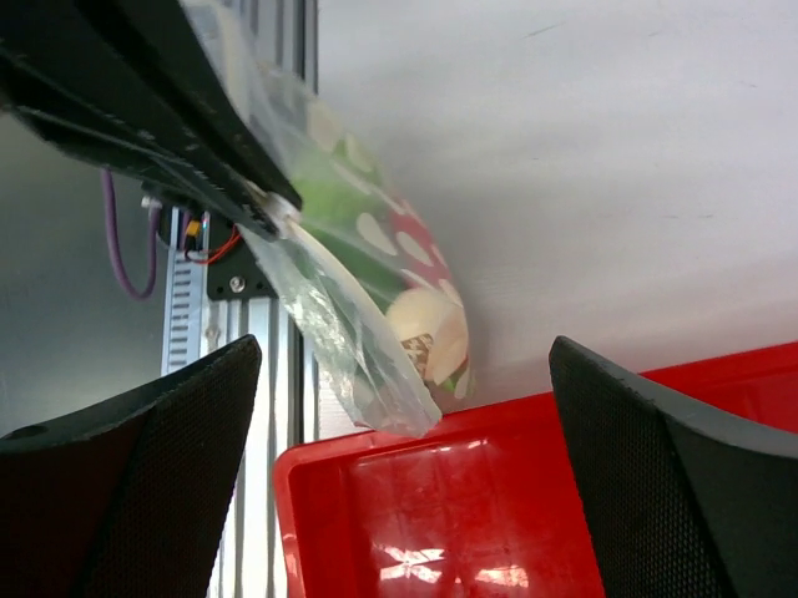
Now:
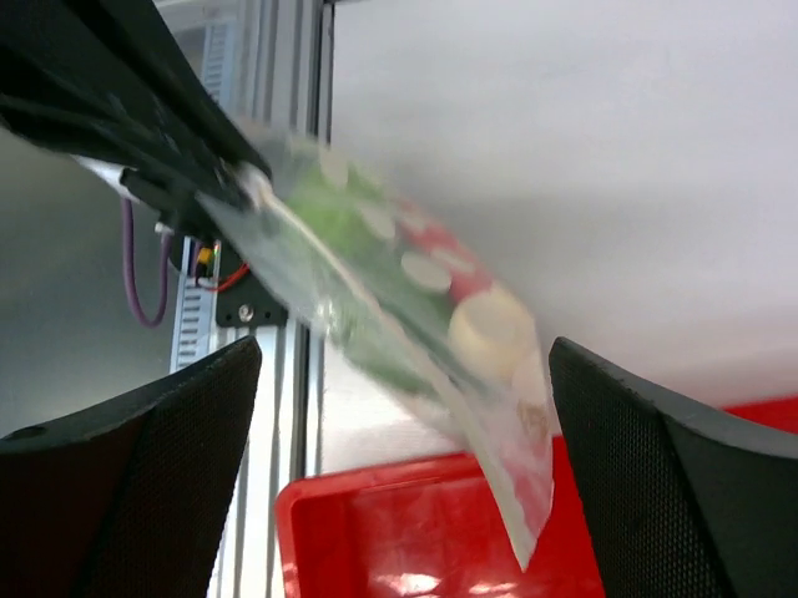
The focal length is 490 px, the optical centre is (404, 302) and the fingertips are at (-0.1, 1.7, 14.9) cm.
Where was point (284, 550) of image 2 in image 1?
[283, 518]
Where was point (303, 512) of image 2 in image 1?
[301, 479]
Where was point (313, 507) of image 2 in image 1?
[311, 474]
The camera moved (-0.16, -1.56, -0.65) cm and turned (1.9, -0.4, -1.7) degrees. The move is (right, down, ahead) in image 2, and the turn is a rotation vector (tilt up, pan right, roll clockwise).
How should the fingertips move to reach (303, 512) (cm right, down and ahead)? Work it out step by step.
In image 1: (301, 479)
Lens distortion: small
Without the rotation = (301, 479) rotated by (-1.9, 0.4, 1.7) degrees = (298, 494)
Parallax in y = 494 - 512 = -18 px
Pixels from centre = 494 - 302 = 192 px
Depth = (focal length * move down - pixels from centre * move ahead) / parallax = (490 * (-1.56) - 192 * (-0.65)) / (-18) = (-764.4 - (-124.8)) / (-18) = -639.6 / (-18) = 35.5 cm
Right of the camera ~ -7.4 cm
Down from the camera ~ 15.4 cm
Offset = (right, down, depth) - fingertips = (-7.4, 15.4, 35.5) - (-0.1, 1.7, 14.9) = (-7.3, 13.7, 20.6) cm
Is that point where the fingertips would close? no
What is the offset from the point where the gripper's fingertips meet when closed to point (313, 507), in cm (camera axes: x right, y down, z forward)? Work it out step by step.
In image 1: (311, 474)
Lens distortion: small
Without the rotation = (311, 474) rotated by (-1.9, 0.4, 1.7) degrees = (308, 489)
Parallax in y = 489 - 507 = -18 px
Pixels from centre = 489 - 302 = 187 px
Depth = (focal length * move down - pixels from centre * move ahead) / parallax = (490 * (-1.56) - 187 * (-0.65)) / (-18) = (-764.4 - (-121.55)) / (-18) = -642.85 / (-18) = 35.7 cm
Right of the camera ~ -6.7 cm
Down from the camera ~ 15.1 cm
Offset = (right, down, depth) - fingertips = (-6.7, 15.1, 35.7) - (-0.1, 1.7, 14.9) = (-6.6, 13.4, 20.8) cm
Is that point where the fingertips would close? no
